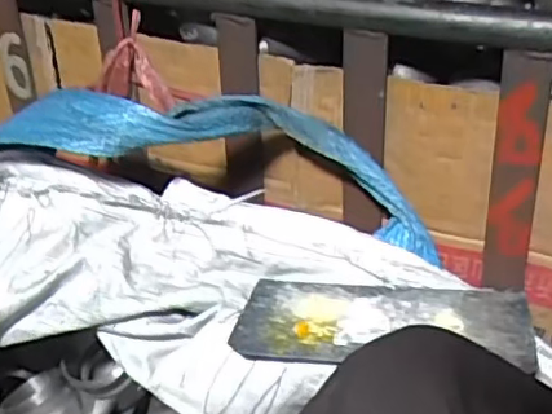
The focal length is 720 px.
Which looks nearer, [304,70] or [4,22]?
[304,70]

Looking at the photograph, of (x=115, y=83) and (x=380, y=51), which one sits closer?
(x=380, y=51)

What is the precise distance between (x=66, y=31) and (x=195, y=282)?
0.288m

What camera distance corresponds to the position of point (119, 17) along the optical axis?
2.261 ft

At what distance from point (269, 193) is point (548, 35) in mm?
321

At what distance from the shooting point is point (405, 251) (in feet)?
2.080

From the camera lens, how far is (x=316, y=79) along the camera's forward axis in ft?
2.143

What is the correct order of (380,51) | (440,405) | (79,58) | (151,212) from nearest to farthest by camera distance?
(440,405) → (380,51) → (151,212) → (79,58)

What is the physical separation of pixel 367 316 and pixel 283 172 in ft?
0.631

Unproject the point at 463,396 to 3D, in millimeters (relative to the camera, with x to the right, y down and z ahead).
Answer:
(113, 114, 434)

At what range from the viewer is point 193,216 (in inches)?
26.09

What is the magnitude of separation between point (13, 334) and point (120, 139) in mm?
211

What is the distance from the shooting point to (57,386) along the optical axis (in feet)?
2.575

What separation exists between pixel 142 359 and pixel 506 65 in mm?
399

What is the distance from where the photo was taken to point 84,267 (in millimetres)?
644

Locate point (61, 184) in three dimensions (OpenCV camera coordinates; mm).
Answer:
(-191, -20, 652)

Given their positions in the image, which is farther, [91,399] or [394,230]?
[91,399]

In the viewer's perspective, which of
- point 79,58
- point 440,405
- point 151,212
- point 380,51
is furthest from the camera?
point 79,58

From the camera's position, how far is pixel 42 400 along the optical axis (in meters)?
0.769

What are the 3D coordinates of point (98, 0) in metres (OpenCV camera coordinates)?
(-0.167, -0.195, 0.691)

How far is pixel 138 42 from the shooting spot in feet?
2.290

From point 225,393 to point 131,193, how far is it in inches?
7.76

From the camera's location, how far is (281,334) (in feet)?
1.927
